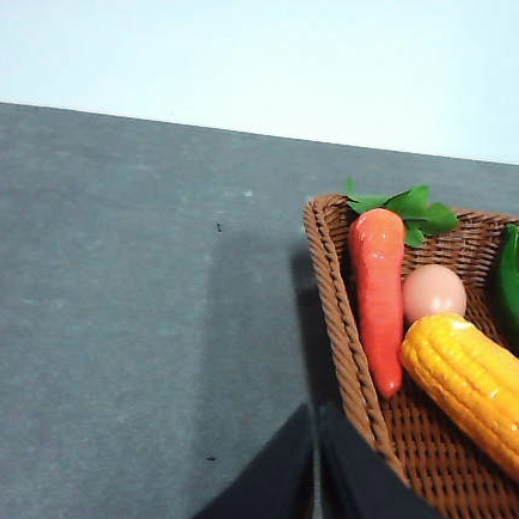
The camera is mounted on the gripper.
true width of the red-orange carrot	28 mm
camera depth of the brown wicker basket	286 mm
